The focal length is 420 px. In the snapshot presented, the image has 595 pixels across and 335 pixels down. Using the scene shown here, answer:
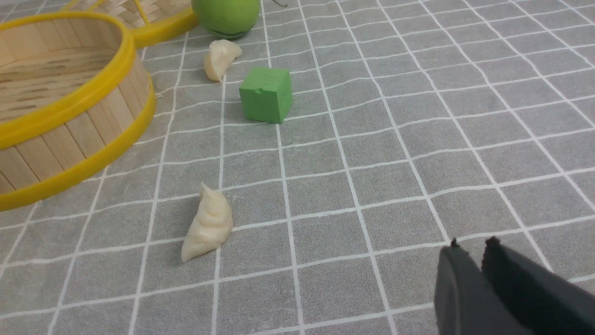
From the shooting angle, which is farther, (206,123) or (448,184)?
(206,123)

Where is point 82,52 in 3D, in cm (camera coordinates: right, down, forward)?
(-22.4, -12.8, 44.2)

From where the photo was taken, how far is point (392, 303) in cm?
23.6

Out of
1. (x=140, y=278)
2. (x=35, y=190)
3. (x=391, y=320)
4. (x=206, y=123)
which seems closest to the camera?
(x=391, y=320)

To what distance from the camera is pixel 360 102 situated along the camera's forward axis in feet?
1.23

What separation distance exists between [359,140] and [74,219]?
224mm

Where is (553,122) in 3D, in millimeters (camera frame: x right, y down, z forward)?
(196, -41, 325)

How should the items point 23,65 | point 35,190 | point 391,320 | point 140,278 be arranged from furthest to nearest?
point 23,65
point 35,190
point 140,278
point 391,320

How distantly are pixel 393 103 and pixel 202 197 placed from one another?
0.606 feet

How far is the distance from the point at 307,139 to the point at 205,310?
0.16m

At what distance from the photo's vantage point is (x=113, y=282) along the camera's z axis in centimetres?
26.9

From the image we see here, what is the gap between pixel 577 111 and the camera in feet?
1.08

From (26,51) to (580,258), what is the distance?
0.52 metres

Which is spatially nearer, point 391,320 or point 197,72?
point 391,320

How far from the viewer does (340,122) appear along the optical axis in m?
0.36

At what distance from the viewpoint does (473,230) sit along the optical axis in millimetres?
264

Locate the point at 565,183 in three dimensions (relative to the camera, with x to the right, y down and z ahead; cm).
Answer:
(17.7, 0.5, 28.2)

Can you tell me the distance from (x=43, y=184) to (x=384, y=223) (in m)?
0.26

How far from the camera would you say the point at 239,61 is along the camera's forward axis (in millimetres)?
452

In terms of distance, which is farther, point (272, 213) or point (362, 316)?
point (272, 213)

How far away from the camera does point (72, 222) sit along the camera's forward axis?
31.2 cm

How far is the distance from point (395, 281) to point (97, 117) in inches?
9.97

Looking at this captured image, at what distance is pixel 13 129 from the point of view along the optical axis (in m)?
0.30
